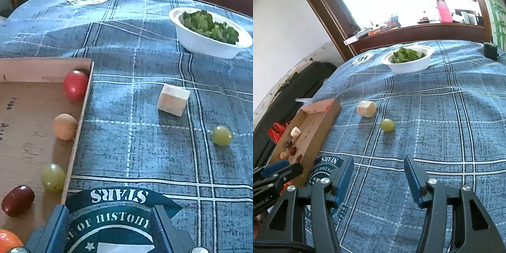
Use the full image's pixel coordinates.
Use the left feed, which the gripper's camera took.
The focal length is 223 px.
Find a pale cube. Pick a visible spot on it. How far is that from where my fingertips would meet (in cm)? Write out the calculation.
Where the fingertips would meet: at (109, 210), depth ≈ 13.1 cm
Pale cube: at (173, 99), depth ≈ 22.8 cm
Forward = object depth - fingertip depth = 22.8 - 13.1 = 9.7 cm
Right of the fingertips ≈ 6.8 cm
Down from the fingertips ≈ -9.2 cm
Total distance = sqrt(forward^2 + right^2 + down^2) = sqrt(9.7^2 + 6.8^2 + (-9.2)^2) = 15.0 cm
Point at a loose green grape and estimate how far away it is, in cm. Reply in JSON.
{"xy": [221, 135], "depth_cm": 21.2}
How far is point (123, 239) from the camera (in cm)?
16.8
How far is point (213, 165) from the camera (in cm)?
20.7
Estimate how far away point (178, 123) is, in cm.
23.8
